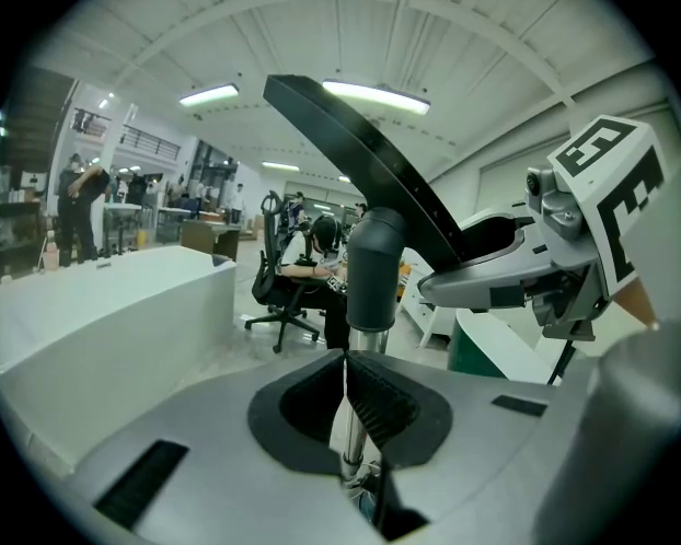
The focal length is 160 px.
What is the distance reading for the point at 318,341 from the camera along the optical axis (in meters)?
1.423

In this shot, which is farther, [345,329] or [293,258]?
[345,329]

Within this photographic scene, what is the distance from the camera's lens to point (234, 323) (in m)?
1.322

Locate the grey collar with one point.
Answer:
[374, 270]

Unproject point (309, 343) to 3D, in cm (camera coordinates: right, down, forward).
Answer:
(-27.3, 61.7, 137.2)

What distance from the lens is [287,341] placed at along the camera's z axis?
51.62 inches

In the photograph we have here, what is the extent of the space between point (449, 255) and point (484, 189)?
2876 millimetres

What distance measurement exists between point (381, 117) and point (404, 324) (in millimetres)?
3118

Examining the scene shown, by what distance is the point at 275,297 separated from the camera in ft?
3.776

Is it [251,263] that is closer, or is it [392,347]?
[392,347]

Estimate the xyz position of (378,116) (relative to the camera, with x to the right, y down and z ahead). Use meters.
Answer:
(0.565, -2.385, 1.911)

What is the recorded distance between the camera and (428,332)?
1639 mm

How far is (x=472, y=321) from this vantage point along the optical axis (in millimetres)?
1066

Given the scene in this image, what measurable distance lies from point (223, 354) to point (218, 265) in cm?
64.4

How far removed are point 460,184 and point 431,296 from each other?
3.202 meters

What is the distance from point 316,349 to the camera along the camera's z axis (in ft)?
4.315

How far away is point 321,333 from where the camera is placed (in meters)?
1.554

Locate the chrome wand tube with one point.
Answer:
(359, 344)

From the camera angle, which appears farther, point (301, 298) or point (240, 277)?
point (240, 277)
